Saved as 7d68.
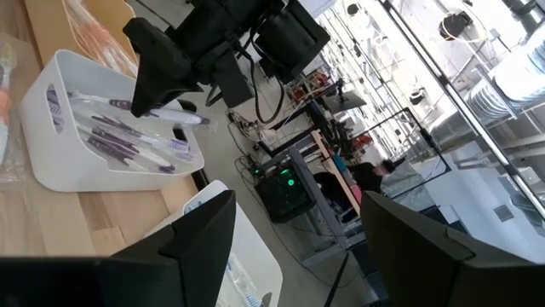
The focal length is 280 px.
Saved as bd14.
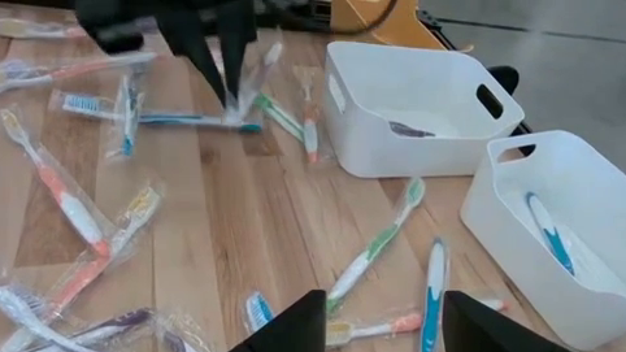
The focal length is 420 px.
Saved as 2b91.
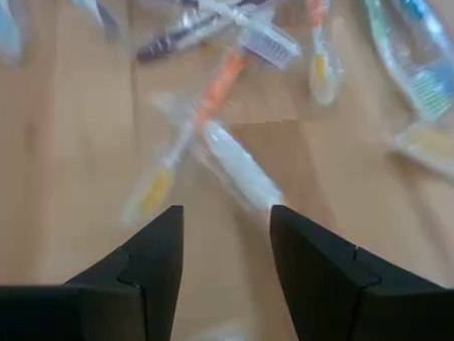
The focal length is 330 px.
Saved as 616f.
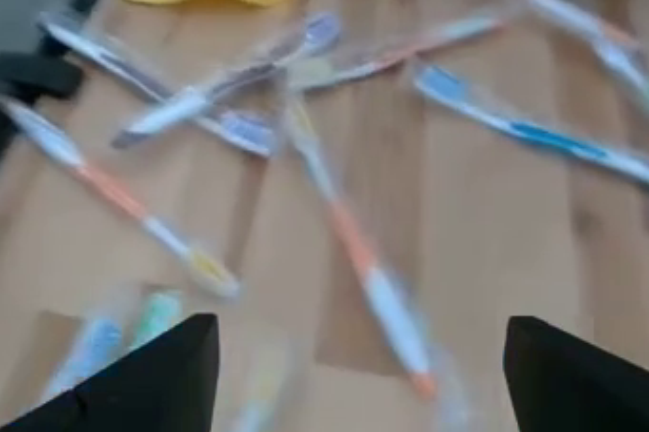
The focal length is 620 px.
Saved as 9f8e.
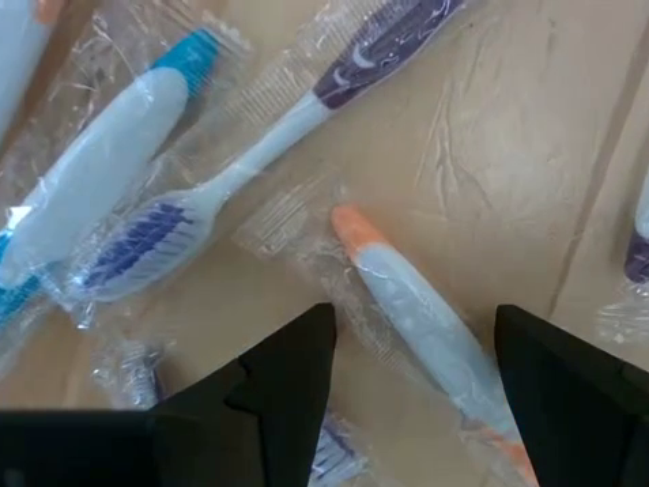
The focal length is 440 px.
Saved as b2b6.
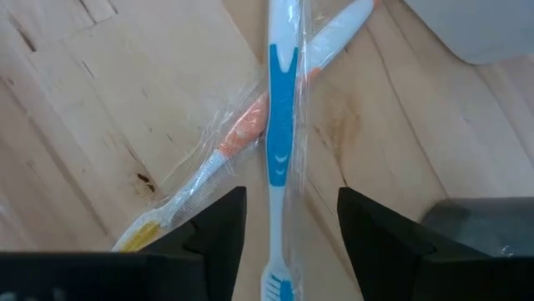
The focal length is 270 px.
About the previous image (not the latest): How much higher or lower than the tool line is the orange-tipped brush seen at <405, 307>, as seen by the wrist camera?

About 0.008 metres up.

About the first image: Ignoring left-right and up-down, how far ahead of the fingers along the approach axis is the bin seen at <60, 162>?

Estimated 0.150 metres.

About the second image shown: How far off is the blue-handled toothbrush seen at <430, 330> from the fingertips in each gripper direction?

0.053 metres to the right, 0.123 metres down and 0.178 metres forward.

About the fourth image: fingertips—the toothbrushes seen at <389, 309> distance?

Roughly 0.195 metres.

